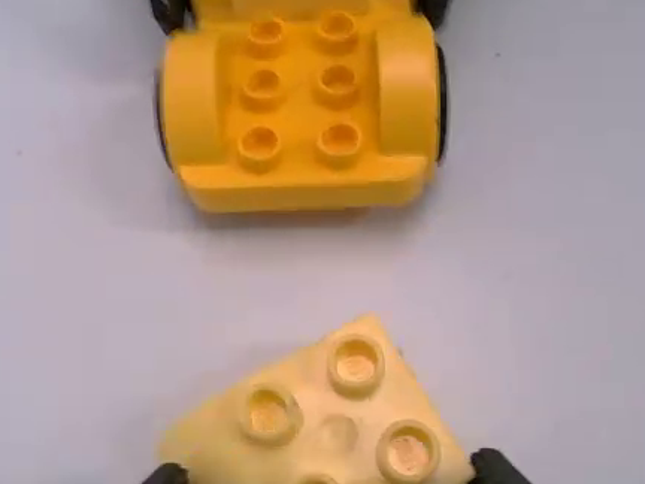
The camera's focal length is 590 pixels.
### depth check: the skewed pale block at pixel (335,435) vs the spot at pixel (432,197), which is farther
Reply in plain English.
Comparing how far the skewed pale block at pixel (335,435) and the spot at pixel (432,197) are from the camera, the farther is the spot at pixel (432,197).

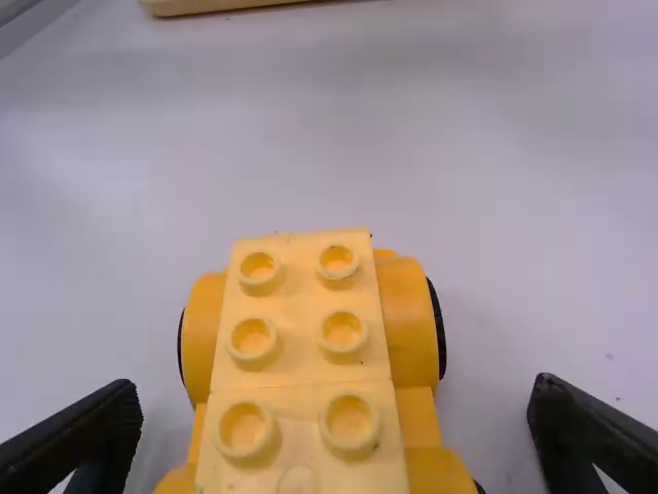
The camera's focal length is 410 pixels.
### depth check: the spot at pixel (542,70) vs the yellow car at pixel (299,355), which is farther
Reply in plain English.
Comparing how far the spot at pixel (542,70) and the yellow car at pixel (299,355) are from the camera, the farther is the spot at pixel (542,70).

